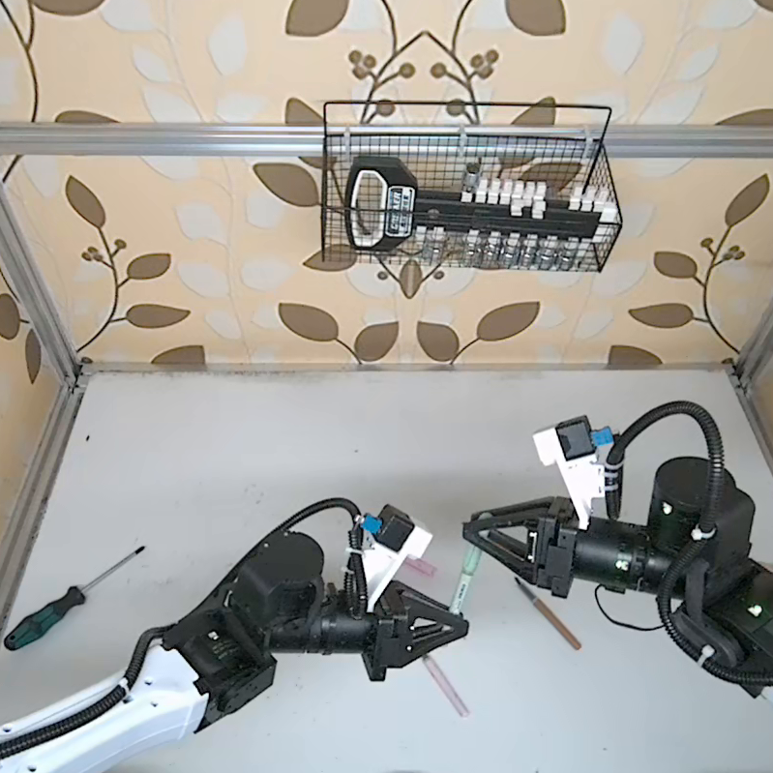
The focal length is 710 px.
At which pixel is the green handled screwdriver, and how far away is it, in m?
(52, 614), 0.920 m
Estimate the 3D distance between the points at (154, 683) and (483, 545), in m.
0.301
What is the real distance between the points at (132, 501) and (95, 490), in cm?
6.4
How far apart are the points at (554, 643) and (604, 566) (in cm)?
35.7
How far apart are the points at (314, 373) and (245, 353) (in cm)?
12.9
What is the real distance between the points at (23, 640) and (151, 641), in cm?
42.3
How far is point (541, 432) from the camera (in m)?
0.613
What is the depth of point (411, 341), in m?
1.220
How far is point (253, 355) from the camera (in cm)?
124.8
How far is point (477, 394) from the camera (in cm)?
122.1
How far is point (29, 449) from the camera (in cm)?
117.8
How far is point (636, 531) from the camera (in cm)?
61.6
